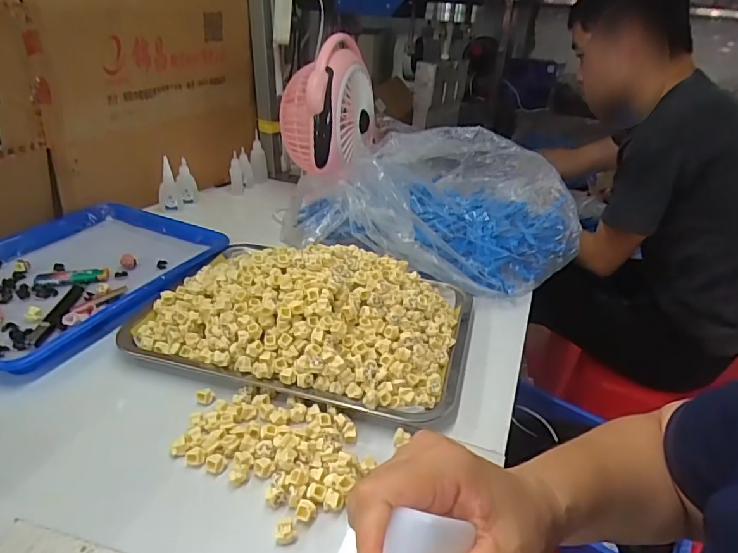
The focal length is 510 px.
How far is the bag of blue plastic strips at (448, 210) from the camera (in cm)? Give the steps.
Edges: (298, 182), (576, 255)
Physical span ≈ 41.2 cm
Span in pixels = sqrt((576 - 298)^2 + (255 - 182)^2) = 287 px
Depth = focal length * physical span / span in pixels = 510 * 41.2 / 287 = 73.2 cm
